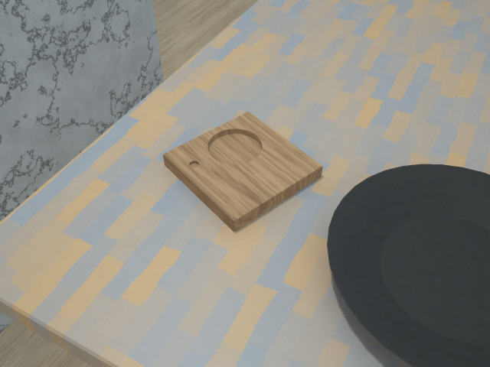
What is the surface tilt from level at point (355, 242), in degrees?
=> 28
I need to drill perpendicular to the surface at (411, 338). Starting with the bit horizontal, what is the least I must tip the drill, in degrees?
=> 62
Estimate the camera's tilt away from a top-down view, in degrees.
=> 45
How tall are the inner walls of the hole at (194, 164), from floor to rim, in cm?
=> 0.3
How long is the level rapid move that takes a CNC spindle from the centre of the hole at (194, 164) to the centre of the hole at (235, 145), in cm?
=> 4.6
